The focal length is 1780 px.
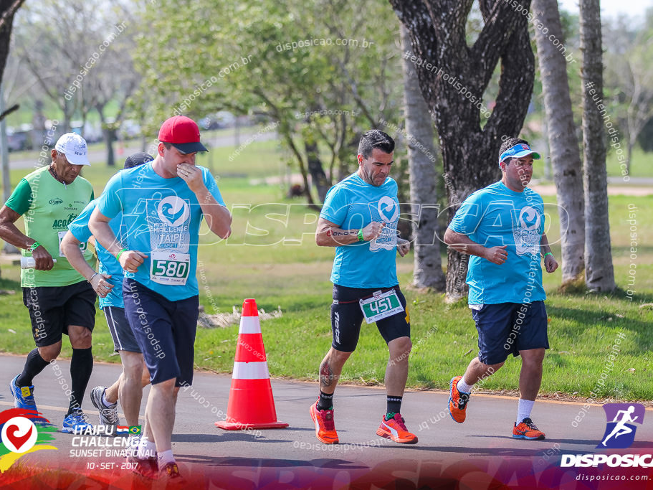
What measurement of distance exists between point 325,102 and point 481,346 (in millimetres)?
39387

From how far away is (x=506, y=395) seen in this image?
1653 cm

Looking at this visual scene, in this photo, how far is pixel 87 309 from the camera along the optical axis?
13662 millimetres

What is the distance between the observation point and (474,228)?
1283 cm

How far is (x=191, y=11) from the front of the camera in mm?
53106

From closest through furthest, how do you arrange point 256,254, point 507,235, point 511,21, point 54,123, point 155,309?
point 155,309 < point 507,235 < point 511,21 < point 54,123 < point 256,254

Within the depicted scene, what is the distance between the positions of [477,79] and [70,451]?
10.5m

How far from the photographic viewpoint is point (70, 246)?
11450mm

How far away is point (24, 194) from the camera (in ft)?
44.5

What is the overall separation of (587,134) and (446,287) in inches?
132

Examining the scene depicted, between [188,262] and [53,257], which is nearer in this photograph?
[188,262]

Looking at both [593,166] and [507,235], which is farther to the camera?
[593,166]

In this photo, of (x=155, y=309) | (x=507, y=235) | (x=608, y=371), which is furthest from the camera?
(x=608, y=371)

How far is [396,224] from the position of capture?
12936mm

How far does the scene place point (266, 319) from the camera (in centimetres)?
2427

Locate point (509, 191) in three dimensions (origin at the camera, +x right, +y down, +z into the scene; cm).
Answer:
(133, -38, 1290)

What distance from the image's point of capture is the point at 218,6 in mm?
52916

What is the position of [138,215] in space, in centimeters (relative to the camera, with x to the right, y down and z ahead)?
(-111, -17, 1048)

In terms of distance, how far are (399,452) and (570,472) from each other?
1596 mm

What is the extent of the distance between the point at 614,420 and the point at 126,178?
4.80 meters

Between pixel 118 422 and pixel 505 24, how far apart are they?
912 centimetres

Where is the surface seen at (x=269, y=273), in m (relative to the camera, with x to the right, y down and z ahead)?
(-1.33, 0.66, 41.16)

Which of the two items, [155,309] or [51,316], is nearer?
[155,309]
